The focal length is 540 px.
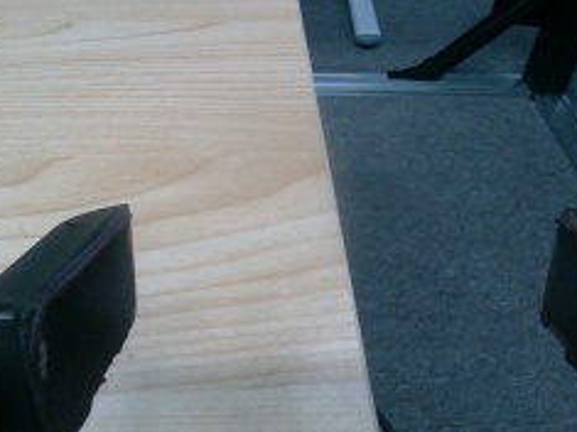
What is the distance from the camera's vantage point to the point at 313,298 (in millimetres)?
146

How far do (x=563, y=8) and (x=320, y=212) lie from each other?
1.24 meters

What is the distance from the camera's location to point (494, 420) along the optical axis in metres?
0.76

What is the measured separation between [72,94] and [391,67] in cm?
125.8

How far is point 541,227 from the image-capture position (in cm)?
102.3

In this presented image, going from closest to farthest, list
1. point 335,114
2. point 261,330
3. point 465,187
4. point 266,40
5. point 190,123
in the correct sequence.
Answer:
point 261,330 → point 190,123 → point 266,40 → point 465,187 → point 335,114

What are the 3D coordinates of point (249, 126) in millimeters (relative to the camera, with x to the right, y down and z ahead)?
(-15, -33, 197)

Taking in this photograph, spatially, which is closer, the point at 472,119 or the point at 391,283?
the point at 391,283

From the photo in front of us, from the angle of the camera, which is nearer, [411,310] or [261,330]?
[261,330]

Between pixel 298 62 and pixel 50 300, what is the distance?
18.6cm

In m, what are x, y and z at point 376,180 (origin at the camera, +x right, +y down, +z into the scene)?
(0.180, -0.073, 1.092)

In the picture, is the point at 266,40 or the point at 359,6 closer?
the point at 266,40

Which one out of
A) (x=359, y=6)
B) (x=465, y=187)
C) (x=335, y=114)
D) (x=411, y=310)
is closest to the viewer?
(x=411, y=310)

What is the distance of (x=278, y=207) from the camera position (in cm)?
17.0

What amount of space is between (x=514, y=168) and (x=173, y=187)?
43.24 inches

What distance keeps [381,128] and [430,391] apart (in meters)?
0.62

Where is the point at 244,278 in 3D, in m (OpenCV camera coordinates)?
(-0.012, 0.018, 0.150)

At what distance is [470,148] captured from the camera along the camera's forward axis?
3.851 ft

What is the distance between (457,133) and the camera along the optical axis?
1208 millimetres

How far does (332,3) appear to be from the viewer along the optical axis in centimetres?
161.3

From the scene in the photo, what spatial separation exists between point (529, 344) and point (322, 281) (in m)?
0.81

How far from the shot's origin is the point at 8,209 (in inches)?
6.43

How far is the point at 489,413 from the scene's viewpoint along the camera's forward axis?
76.6 centimetres
